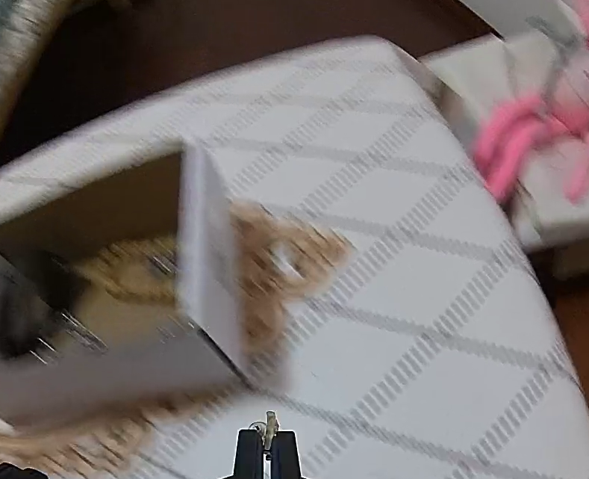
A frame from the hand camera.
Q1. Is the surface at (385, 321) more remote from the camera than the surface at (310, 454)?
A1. Yes.

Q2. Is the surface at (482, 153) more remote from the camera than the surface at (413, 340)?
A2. Yes.

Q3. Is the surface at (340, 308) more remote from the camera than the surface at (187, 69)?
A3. No.

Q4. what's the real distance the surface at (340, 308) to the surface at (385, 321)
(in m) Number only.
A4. 0.026

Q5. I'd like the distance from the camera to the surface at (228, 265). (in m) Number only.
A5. 0.257

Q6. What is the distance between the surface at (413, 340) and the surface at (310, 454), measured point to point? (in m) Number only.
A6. 0.079

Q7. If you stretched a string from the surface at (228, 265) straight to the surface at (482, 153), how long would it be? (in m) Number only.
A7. 0.487

